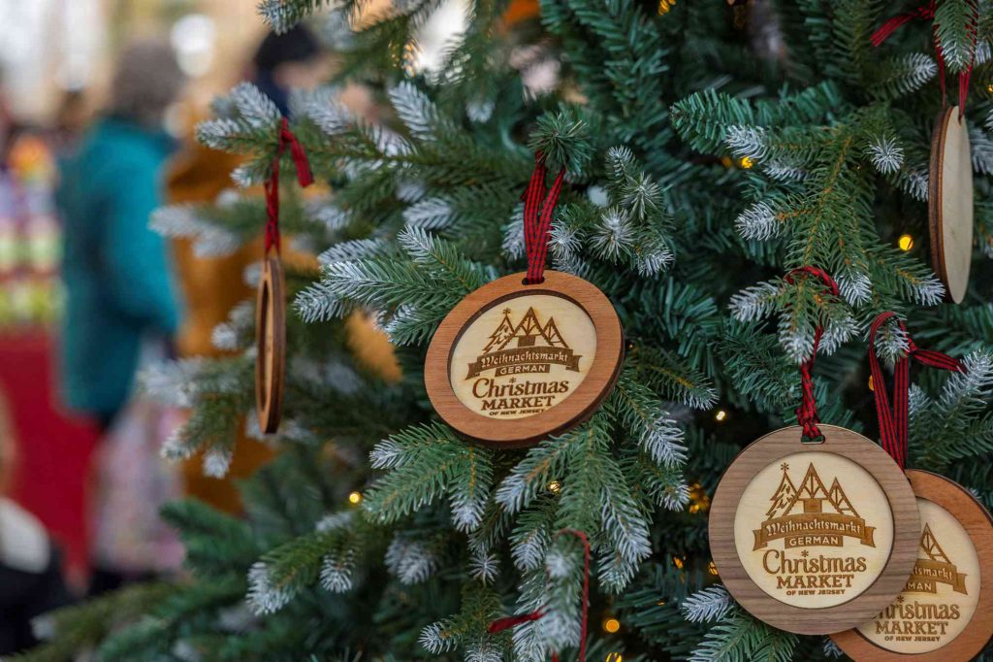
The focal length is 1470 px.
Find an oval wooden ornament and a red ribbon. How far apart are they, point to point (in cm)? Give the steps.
Oval wooden ornament: at (815, 531), depth ≈ 62.3 cm
Red ribbon: at (808, 366), depth ≈ 63.9 cm
Gap across the image ≈ 7.0 cm
Depth gap = 63.9 − 62.3 = 1.6 cm
Distance = √(gap across the image² + depth gap²) = √(7.0² + 1.6²) = 7.2 cm
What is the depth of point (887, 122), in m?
0.696
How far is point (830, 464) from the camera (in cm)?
62.9
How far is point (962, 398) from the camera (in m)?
0.666
